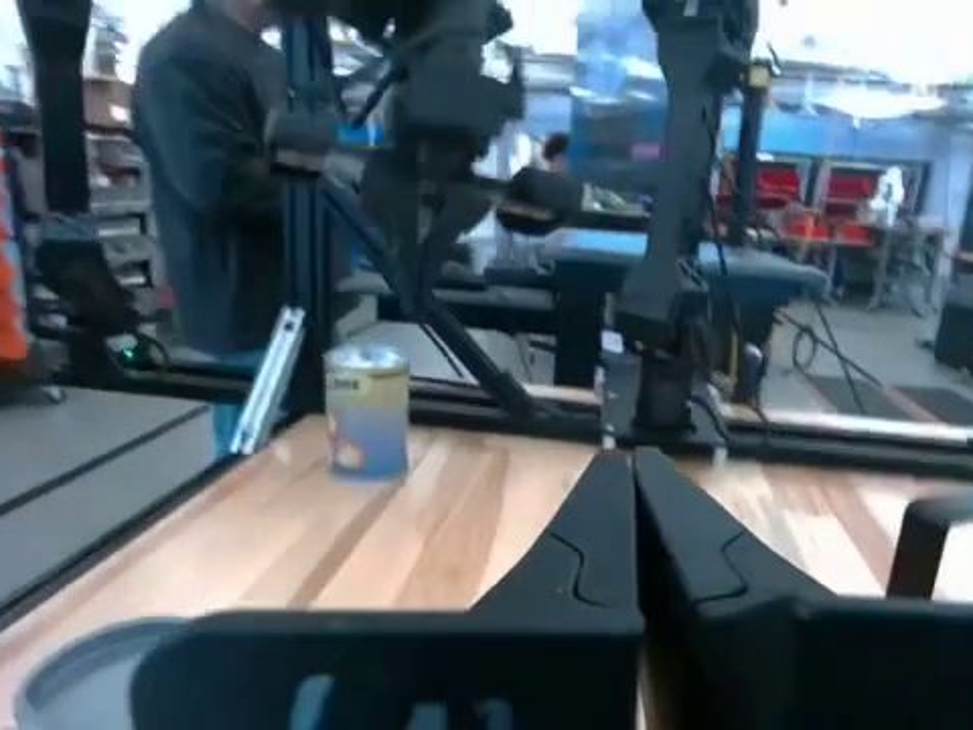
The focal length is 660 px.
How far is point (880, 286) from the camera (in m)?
4.844
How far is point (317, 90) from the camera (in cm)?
60.9
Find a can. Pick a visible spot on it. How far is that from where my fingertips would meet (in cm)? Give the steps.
Where the fingertips would meet: at (613, 482), depth ≈ 10.9 cm
Can: at (367, 368), depth ≈ 53.0 cm
Forward = object depth - fingertip depth = 53.0 - 10.9 = 42.1 cm
Right of the fingertips ≈ -15.6 cm
Down from the fingertips ≈ -2.0 cm
Straight-line distance = √(forward² + right² + down²) = √(42.1² + (-15.6)² + (-2.0)²) = 44.9 cm
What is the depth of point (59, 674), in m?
0.247
